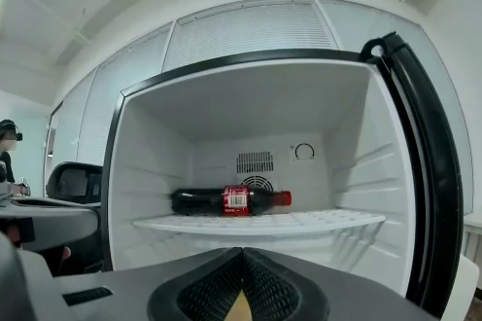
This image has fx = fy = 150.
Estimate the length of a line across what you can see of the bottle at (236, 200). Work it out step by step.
Real size ≈ 24.0 cm
Endpoints: (172, 200), (291, 200)
Size in pixels = 291 - 172 = 119 px
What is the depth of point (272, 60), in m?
0.15
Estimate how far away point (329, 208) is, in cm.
30.2
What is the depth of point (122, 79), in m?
0.89
